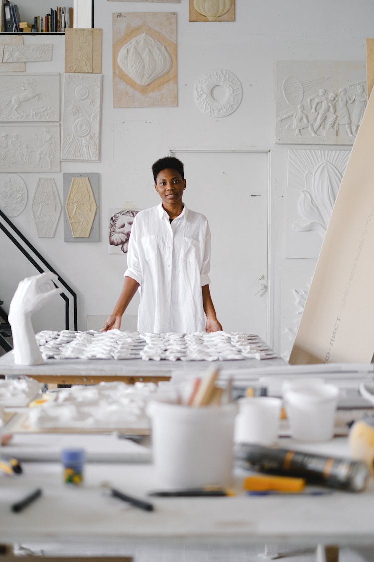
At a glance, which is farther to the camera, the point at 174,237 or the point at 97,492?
the point at 174,237

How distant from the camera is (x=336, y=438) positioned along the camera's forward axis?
4.11 feet

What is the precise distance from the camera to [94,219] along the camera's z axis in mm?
5234

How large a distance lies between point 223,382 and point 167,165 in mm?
1982

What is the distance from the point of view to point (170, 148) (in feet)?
17.2

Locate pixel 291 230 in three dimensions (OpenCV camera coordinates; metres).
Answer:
(0.92, -0.44, 5.23)

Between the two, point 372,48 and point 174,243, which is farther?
point 174,243

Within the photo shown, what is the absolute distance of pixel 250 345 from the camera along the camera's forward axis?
2.46 m

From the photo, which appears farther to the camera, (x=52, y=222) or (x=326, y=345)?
(x=52, y=222)

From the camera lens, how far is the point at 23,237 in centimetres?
518

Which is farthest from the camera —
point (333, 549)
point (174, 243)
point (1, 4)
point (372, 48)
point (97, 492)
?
point (1, 4)

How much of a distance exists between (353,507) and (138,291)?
14.6 ft

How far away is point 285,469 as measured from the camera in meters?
1.03

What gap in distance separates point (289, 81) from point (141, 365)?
3834 millimetres

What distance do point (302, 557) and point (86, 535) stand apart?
1.76 metres

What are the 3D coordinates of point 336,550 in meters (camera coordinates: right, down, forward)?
(0.47, 0.85, 1.89)

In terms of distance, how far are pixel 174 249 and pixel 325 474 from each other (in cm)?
260

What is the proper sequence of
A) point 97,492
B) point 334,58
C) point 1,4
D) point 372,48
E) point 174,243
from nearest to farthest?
1. point 97,492
2. point 372,48
3. point 174,243
4. point 334,58
5. point 1,4

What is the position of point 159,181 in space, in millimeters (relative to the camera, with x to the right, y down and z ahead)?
(-154, -567, 3400)

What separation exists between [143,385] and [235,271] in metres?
3.71

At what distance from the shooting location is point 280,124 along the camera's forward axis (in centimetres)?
519

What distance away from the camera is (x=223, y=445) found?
1.00m

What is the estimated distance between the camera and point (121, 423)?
4.42 feet
